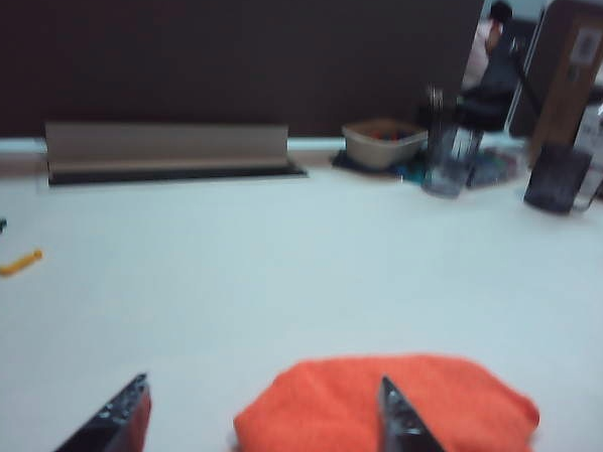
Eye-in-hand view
The remaining forward travel before the fingers are even with the orange cloth located at (320, 407) is 13.7 cm.
The gripper's vertical error to the orange cloth located at (320, 407), expressed in its own frame, is 18.0 cm down.
